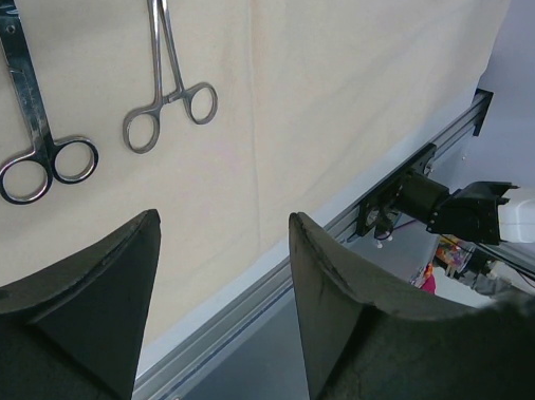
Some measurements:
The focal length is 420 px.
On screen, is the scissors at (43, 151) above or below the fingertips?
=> above
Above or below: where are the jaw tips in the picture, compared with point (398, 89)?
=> below
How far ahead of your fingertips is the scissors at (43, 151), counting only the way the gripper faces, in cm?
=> 5.8 cm
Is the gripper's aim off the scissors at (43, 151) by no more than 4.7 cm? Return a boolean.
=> false
